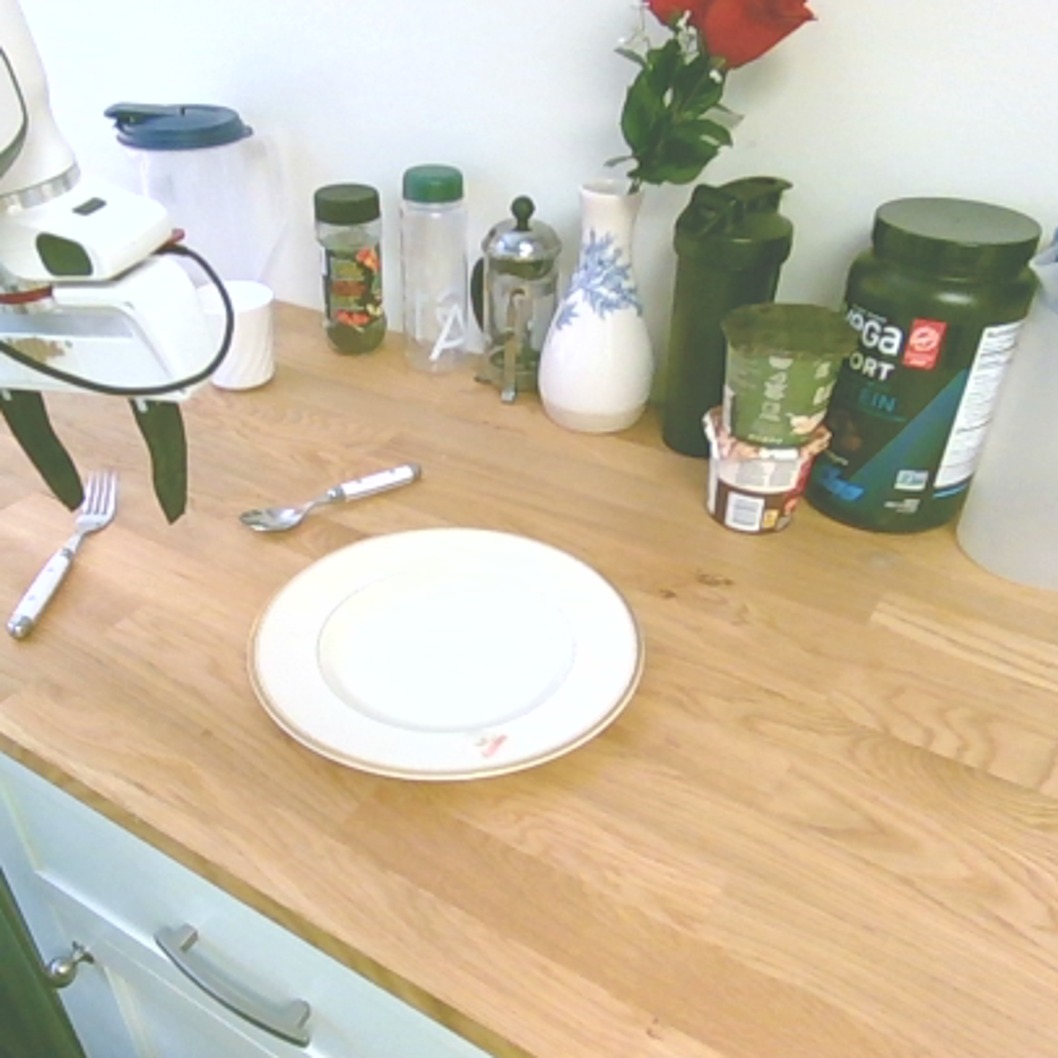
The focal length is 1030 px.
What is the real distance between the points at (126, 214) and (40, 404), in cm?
16.6
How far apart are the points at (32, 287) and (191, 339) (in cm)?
9.2
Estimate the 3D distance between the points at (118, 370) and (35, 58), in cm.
16.2
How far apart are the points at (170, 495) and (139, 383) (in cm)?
8.6
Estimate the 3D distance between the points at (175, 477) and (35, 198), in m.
0.183
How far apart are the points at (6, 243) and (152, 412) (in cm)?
12.1
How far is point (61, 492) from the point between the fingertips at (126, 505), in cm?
4.6
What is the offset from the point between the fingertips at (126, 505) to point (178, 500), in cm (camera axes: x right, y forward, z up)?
4.3, -2.6, 0.0
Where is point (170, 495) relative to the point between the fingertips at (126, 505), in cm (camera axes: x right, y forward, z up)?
4.1, -3.6, 0.3
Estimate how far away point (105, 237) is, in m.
0.543
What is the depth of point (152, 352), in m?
0.587
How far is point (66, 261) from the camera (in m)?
0.551
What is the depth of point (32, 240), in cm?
54.7
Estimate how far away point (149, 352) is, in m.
0.588
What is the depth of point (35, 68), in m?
0.532
